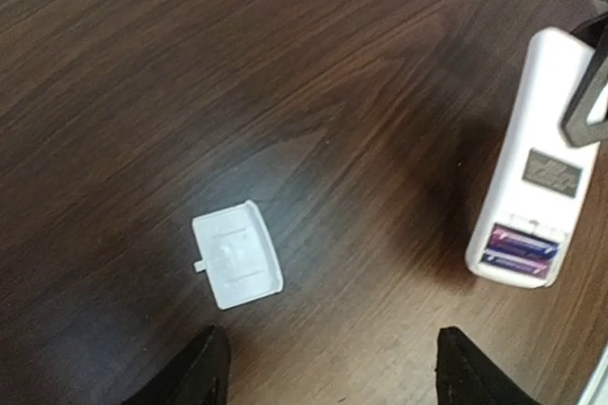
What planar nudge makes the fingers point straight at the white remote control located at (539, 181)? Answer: I'd say 100 millimeters to the right and 5 millimeters up.
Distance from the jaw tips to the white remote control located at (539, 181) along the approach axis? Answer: Still 81 millimeters.
